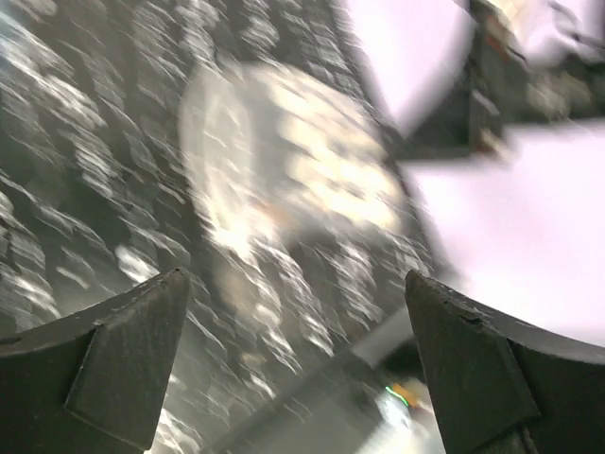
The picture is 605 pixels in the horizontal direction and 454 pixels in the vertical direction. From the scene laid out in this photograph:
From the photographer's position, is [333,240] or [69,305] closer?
[69,305]

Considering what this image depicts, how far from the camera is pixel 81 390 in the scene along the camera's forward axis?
0.076 metres

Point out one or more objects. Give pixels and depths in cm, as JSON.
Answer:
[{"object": "bag", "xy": [284, 161], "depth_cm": 56.0}]

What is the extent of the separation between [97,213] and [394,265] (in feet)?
1.603

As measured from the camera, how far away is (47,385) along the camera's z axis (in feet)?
0.215

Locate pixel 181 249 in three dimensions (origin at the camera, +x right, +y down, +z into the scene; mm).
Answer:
(-139, 21, 420)

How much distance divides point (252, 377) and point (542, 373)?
1.352 feet

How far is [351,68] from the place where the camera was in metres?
0.754

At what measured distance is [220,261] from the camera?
44.8 cm

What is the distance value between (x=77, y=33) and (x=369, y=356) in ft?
1.837

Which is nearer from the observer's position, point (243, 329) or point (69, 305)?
point (69, 305)

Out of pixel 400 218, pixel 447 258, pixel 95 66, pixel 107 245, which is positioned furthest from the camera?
pixel 447 258

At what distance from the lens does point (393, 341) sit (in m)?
0.583

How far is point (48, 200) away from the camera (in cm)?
34.7

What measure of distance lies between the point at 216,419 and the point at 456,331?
1.212 ft

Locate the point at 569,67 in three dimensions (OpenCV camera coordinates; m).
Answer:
(0.195, -0.119, 0.267)

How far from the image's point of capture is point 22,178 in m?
0.338

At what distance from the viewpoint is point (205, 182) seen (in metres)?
0.463
